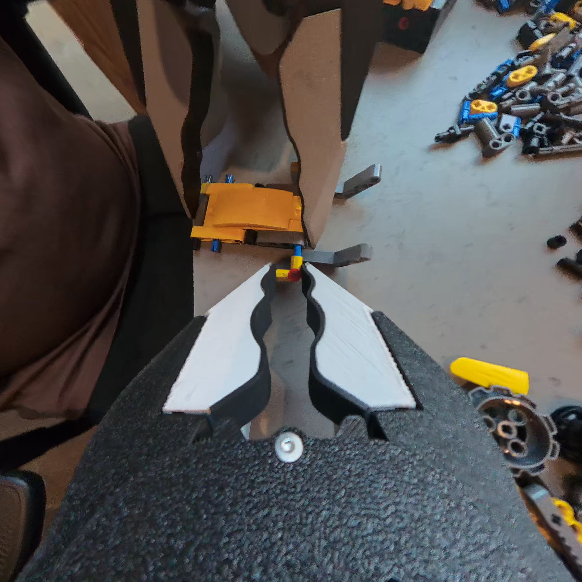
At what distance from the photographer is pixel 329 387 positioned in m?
0.069

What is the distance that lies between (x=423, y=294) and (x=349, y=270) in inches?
1.85

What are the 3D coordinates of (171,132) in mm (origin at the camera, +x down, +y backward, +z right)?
(-83, -127, -62)

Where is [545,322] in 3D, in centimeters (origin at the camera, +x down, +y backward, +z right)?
(1.8, -14.0, 14.6)

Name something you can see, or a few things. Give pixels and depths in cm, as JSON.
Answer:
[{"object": "yellow wedge", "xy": [490, 374], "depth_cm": 13.2}, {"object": "grey toothed wheel", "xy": [516, 434], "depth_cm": 12.4}, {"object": "small yellow angle connector", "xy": [285, 273], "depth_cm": 14.8}, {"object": "blue pin", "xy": [297, 250], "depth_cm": 14.9}]

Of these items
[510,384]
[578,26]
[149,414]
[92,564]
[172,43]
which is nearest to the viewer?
[92,564]

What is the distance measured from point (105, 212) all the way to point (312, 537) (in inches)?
12.06

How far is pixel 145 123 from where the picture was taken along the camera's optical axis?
13.17 inches

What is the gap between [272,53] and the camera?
0.412ft

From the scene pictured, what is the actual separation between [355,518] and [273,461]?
1.7 centimetres

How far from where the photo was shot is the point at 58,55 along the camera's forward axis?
116.7cm

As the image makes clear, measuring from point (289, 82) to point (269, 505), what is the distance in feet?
0.448

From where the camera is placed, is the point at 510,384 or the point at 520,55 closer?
the point at 510,384

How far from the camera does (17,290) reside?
19.8cm

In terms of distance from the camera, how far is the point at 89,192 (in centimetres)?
23.5

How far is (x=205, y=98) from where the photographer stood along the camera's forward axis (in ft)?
0.404

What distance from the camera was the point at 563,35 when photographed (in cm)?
15.1

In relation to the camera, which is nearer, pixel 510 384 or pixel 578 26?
pixel 510 384
